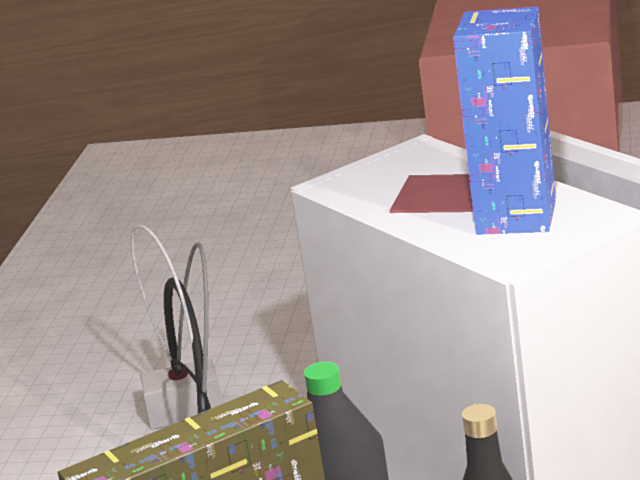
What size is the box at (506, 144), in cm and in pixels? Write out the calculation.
Real span ≈ 20.8 cm
Opposite edges: (494, 10), (515, 232)
Apparent span = √((515 - 494)² + (232 - 10)²) = 223 px
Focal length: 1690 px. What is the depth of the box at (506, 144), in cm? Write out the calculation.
Depth = focal length × real span / apparent span = 1690 × 20.8 / 223 = 157.6 cm
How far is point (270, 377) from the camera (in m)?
2.108
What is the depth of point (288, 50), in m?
3.913
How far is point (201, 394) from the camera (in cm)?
186.8
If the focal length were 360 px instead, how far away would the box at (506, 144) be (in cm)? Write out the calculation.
Depth = focal length × real span / apparent span = 360 × 20.8 / 223 = 33.6 cm
